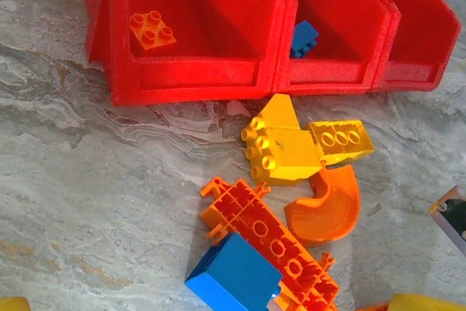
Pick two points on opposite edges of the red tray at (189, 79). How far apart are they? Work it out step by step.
Actual span: about 12.8 cm
Edges: (88, 35), (280, 35)
Apparent span = 280 - 88 = 192 px
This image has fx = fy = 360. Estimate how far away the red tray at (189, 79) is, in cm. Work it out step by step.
Distance from the camera = focal length * actual span / apparent span = 360 * 12.8 / 192 = 24.0 cm
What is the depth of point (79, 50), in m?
0.25
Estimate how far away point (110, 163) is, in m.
0.22
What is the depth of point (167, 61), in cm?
21.5
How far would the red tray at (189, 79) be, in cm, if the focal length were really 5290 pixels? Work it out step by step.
Distance from the camera = focal length * actual span / apparent span = 5290 * 12.8 / 192 = 352.7 cm
